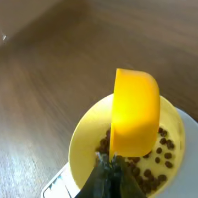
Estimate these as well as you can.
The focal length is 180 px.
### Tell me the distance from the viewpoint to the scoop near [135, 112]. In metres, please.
The depth of the scoop near [135, 112] is 0.104 metres.

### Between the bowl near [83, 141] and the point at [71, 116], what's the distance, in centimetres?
The actual distance between the bowl near [83, 141] and the point at [71, 116] is close to 14.3 centimetres.

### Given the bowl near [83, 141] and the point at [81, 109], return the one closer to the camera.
Of the bowl near [83, 141] and the point at [81, 109], the one in front from the camera's view is the bowl near [83, 141].

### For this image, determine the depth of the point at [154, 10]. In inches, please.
In this image, the depth of the point at [154, 10] is roughly 17.3 inches.

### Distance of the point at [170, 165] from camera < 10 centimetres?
No.

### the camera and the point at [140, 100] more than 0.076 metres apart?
Yes.

